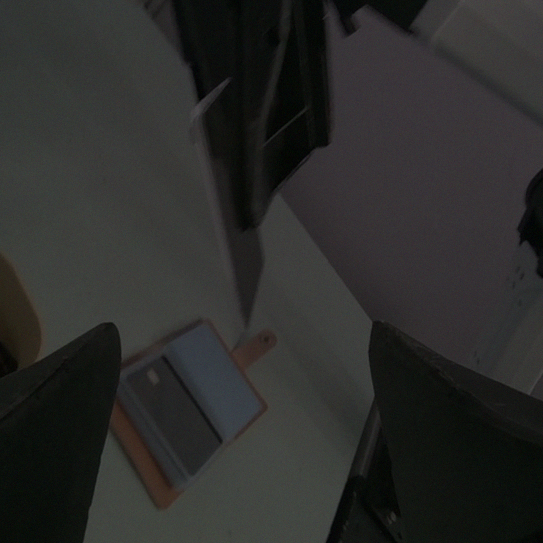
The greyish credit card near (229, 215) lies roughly 6.4 cm from the fingertips.
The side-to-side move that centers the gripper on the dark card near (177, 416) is 5.3 cm left.
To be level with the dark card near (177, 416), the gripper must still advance 7.1 cm.
